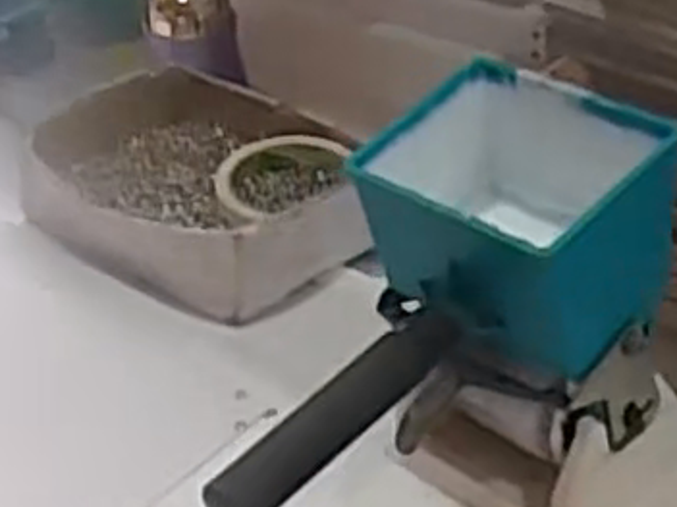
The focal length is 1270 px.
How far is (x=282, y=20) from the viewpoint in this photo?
33.65 inches

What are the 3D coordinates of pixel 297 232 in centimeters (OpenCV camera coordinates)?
(-2.4, -1.3, 75.8)

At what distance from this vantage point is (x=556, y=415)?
57.0 cm

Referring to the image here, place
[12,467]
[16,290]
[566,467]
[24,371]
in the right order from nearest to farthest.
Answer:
[566,467] < [12,467] < [24,371] < [16,290]

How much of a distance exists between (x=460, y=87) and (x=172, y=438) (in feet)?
0.757

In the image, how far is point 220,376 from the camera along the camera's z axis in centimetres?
68.4

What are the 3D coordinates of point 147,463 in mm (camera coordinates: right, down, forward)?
(-96, 105, 630)

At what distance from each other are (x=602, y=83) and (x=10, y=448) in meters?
0.346

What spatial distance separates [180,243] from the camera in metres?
0.727

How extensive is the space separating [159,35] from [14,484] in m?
0.407

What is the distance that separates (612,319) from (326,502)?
0.552ft

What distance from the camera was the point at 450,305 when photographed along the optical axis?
0.541m

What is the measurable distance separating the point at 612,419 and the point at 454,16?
0.287m

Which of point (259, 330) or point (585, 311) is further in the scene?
point (259, 330)

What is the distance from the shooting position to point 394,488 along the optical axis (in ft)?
2.010

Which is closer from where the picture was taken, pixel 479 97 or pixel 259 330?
pixel 479 97

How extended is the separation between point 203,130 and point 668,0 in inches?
17.18

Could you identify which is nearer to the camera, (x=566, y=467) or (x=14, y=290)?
(x=566, y=467)

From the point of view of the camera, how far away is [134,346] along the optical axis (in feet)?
2.344

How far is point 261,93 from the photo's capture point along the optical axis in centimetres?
89.0

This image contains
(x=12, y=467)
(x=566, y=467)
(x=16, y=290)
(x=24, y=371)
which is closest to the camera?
(x=566, y=467)

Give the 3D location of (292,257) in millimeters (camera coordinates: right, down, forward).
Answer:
(-28, 2, 754)

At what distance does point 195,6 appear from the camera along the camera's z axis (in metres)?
0.924
